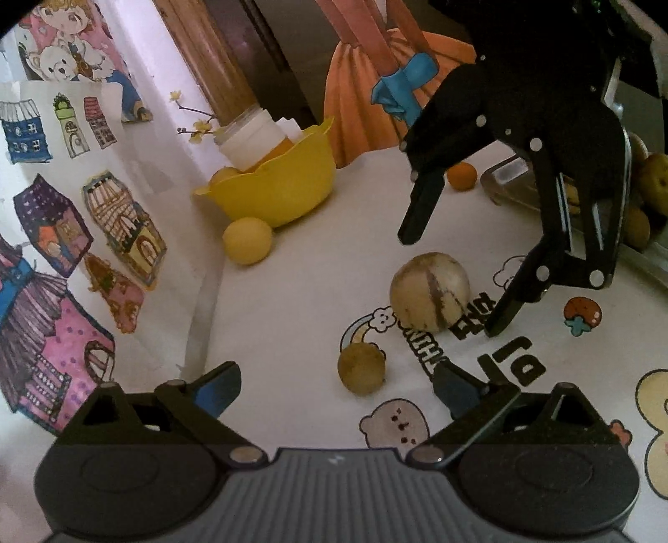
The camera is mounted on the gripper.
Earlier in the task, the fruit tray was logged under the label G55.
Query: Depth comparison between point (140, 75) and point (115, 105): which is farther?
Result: point (140, 75)
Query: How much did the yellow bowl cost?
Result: The photo can't tell us what the yellow bowl cost.
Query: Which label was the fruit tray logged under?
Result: G55
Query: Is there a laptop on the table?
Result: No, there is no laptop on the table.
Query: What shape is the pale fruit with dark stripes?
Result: It is round, almost like a ball.
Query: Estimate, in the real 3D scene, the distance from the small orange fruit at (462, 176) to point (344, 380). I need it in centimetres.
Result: 24.9
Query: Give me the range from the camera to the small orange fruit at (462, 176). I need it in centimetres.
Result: 29.3
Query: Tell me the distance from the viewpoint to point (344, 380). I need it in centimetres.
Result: 16.1
